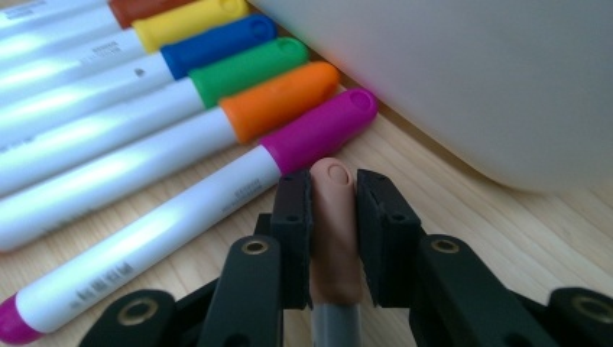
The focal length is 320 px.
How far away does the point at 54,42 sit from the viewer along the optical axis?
0.124 metres

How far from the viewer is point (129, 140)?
10.9 cm

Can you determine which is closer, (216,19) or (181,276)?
(181,276)

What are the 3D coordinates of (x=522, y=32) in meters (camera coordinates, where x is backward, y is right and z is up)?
(-0.067, 0.047, 0.030)

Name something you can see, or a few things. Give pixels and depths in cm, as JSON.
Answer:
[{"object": "tan-capped marker pen", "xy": [333, 217], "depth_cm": 8.6}]

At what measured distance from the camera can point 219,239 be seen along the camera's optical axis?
110mm

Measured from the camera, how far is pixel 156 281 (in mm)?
104

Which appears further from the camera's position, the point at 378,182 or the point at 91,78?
the point at 91,78

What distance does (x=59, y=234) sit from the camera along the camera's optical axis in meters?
0.108

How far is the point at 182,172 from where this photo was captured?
0.390 ft

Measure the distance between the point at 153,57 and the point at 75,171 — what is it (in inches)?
2.02

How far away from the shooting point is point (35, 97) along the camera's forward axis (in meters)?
0.113

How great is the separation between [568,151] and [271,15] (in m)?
0.113

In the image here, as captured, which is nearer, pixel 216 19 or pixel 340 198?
pixel 340 198

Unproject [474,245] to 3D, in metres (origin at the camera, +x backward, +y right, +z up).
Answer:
(-0.113, 0.061, -0.026)

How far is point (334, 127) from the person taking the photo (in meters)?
0.113

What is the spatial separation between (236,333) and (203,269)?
65 millimetres

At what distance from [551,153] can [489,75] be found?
0.029m
